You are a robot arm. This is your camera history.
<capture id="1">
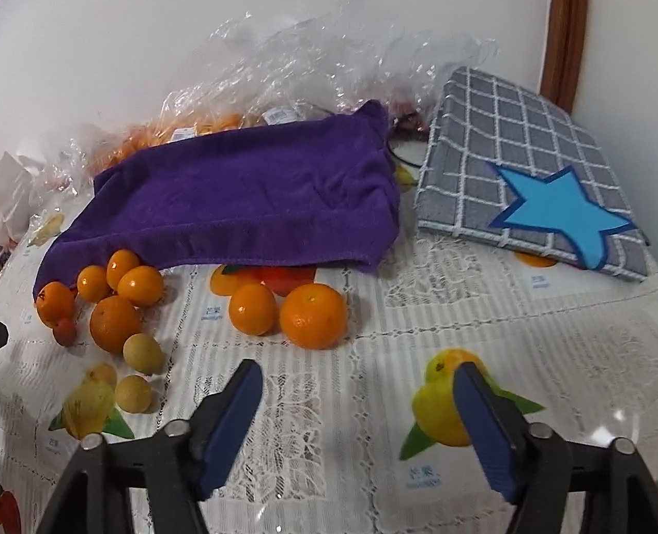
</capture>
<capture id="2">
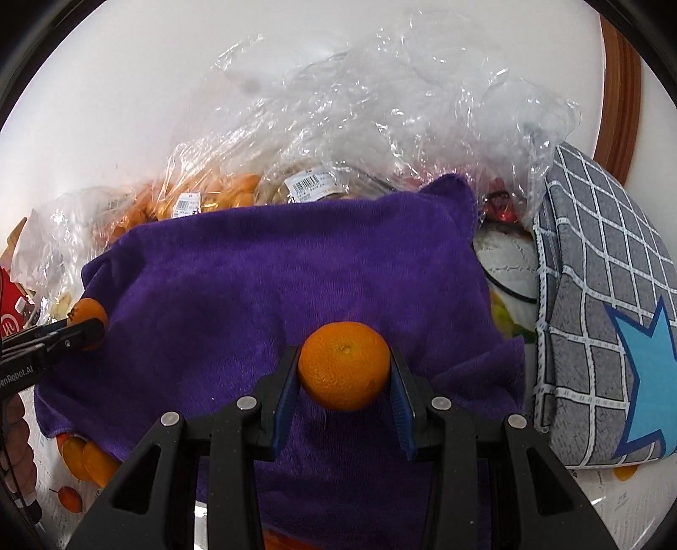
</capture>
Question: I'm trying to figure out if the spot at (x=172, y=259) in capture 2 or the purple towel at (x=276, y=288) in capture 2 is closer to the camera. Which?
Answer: the purple towel at (x=276, y=288) in capture 2

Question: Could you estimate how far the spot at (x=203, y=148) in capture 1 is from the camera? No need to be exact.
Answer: approximately 38 centimeters

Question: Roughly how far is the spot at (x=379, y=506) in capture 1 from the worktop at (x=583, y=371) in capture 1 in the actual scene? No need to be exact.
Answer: approximately 15 centimeters

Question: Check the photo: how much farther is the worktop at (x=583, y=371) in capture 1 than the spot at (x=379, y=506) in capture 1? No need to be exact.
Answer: approximately 3 centimeters

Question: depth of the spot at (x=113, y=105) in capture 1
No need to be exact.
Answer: approximately 46 centimeters

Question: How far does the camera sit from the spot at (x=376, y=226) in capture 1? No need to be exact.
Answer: approximately 21 centimeters

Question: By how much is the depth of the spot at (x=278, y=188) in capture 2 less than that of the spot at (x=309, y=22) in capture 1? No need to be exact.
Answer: 17 centimeters

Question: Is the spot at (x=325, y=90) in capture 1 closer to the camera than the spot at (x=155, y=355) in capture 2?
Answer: no

